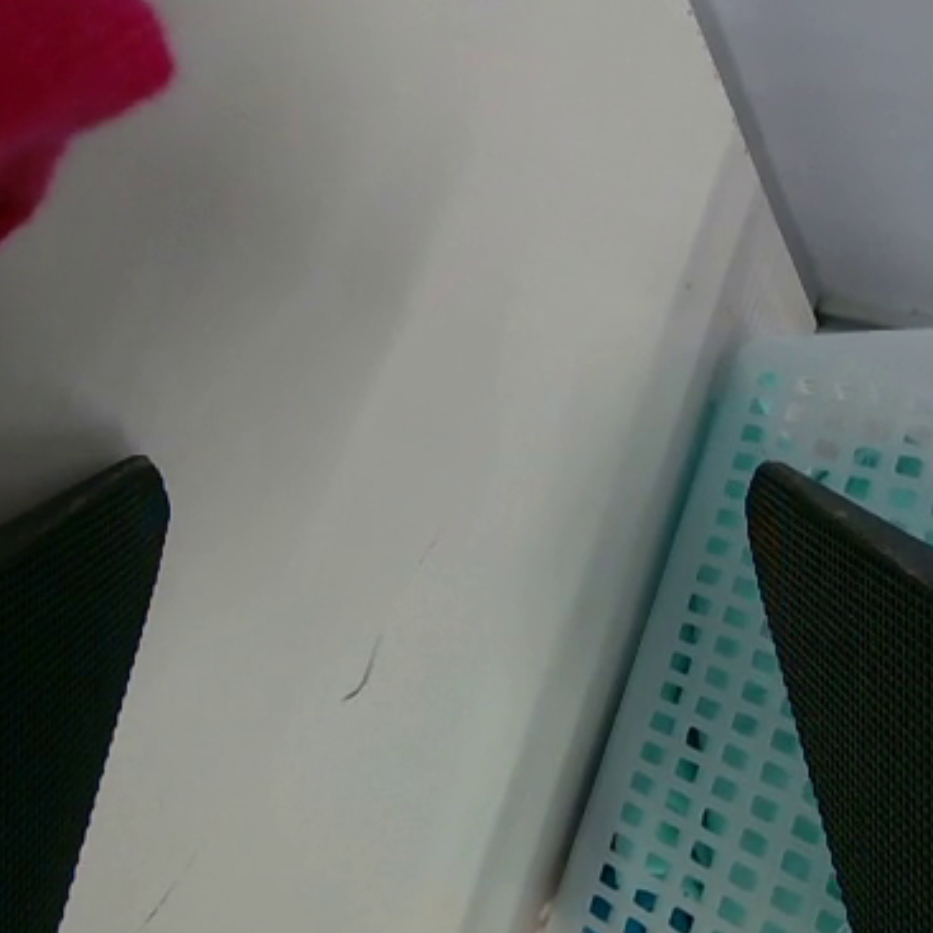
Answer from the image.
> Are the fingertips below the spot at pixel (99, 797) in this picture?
no
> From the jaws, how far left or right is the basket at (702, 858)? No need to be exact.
8 cm to the right
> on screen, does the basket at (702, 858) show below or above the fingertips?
below
